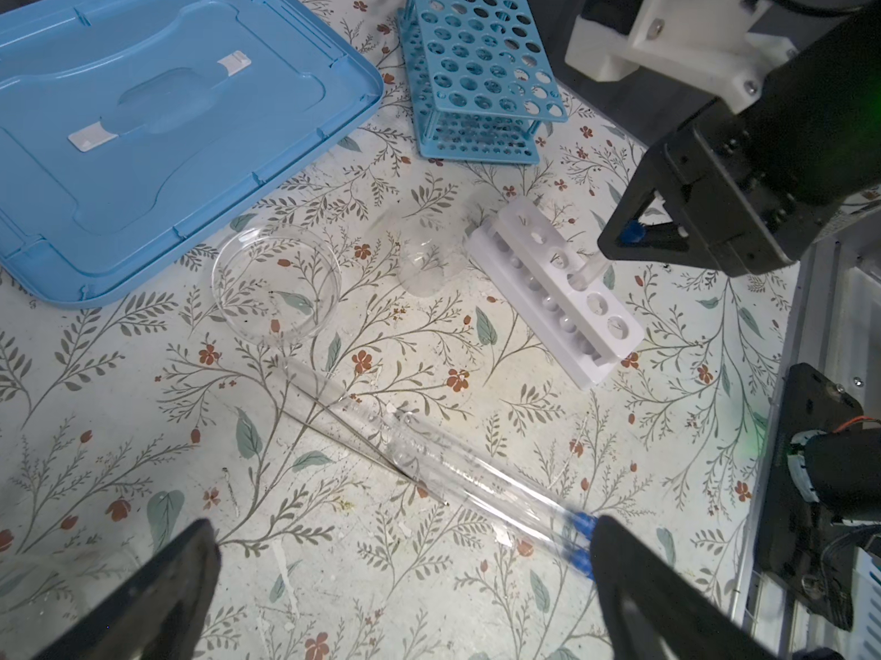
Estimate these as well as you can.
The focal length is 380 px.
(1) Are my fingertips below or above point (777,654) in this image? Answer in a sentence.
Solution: The fingertips appear above point (777,654) in the image.
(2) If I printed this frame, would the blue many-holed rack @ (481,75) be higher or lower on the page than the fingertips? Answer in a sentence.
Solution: In the frame, the blue many-holed rack @ (481,75) appears higher than the fingertips.
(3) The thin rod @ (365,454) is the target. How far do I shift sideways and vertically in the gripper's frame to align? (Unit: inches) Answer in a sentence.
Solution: The sideways and vertical offset from the gripper's axis to the thin rod @ (365,454) is 0.9 inches to the left and 3.9 inches down.
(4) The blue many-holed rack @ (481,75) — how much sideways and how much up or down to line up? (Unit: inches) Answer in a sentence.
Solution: Move the gripper 3.0 inches to the right and 4.8 inches up.
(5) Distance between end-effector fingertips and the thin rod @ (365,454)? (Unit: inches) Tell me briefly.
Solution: About 6.5 inches straight-line.
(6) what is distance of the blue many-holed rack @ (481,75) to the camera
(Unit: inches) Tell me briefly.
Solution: Looks like 13.5 inches.
